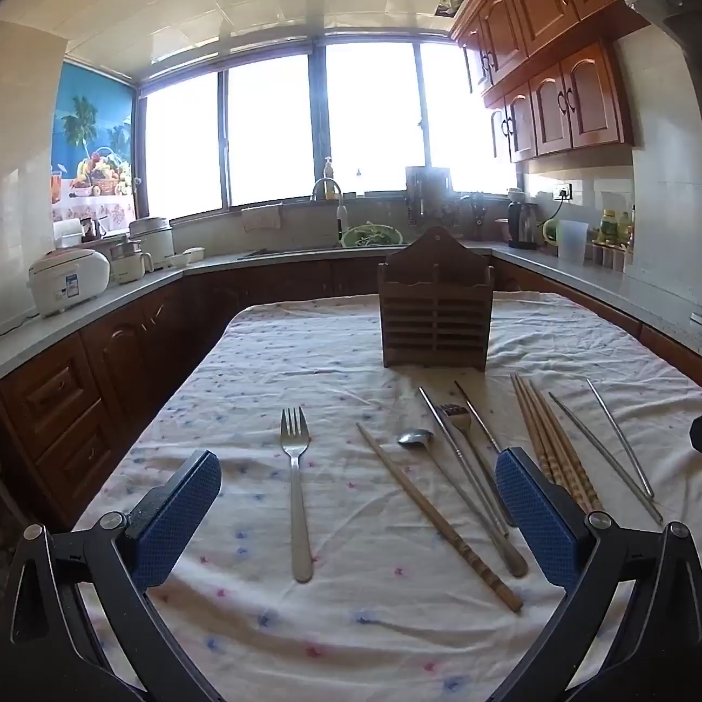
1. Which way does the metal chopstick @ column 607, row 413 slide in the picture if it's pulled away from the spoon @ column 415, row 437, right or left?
right
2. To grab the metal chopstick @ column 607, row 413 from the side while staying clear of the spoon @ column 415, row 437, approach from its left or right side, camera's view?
right
